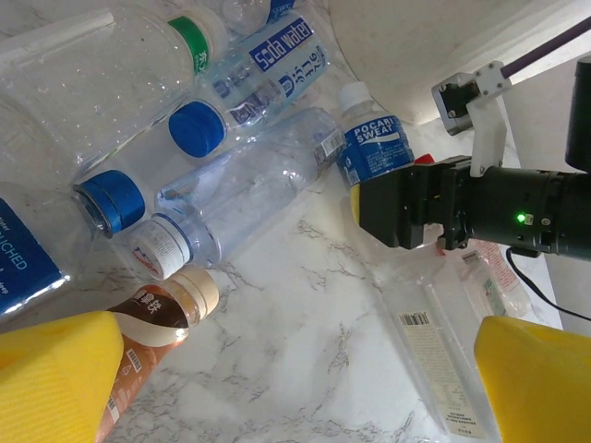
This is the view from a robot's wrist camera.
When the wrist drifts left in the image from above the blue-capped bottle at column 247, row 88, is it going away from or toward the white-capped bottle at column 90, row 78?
toward

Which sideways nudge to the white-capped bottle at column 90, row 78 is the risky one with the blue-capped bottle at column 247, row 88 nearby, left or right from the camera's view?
right

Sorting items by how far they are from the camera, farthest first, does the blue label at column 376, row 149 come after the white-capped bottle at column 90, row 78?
no

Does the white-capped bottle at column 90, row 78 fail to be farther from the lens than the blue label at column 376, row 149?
yes

